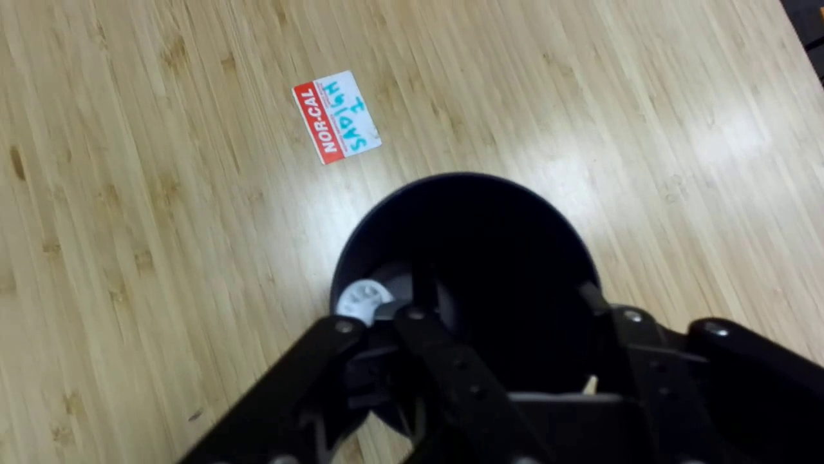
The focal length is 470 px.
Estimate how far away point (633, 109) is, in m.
0.31
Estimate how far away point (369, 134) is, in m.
0.28
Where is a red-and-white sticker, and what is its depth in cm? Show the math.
Position in the image: (342, 127)
Endpoints: (321, 78), (352, 154)
Apparent size = sqrt((352 - 321)**2 + (154 - 78)**2) = 82 px
True size ~ 5.0 cm
Distance from the camera = focal length * true size / apparent size = 470 * 5.0 / 82 = 28.7 cm
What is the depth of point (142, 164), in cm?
25.3
